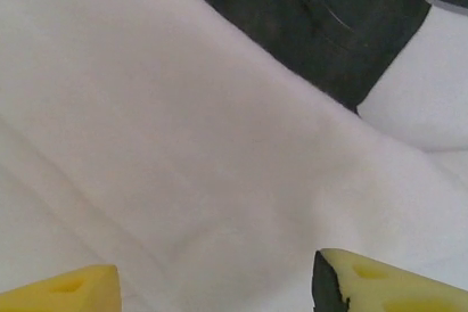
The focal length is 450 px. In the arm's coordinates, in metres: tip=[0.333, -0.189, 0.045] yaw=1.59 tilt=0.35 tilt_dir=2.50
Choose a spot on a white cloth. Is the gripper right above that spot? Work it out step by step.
White cloth: at (59, 112)
Where the gripper would land: (195, 222)
Gap right in the picture ≈ -0.032 m
Gap up in the picture ≈ 0.031 m
Picture right, in the arm's axes = (cos(yaw), sin(yaw)) = (cos(1.59), sin(1.59)) = (-0.019, 1.000)
Picture up, in the arm's axes = (-sin(yaw), cos(yaw)) = (-1.000, -0.019)
Move = gap right · picture right + gap up · picture up = -0.032 · (-0.019, 1.000) + 0.031 · (-1.000, -0.019) = (-0.030, -0.033) m
Target = tip + move = (0.333, -0.189) + (-0.030, -0.033) = (0.303, -0.222) m
Distance to move = √((-0.030)² + (-0.033)²) = 0.045 m
Lined up (within 0.02 m)? 0.045 ≥ 0.02, so no
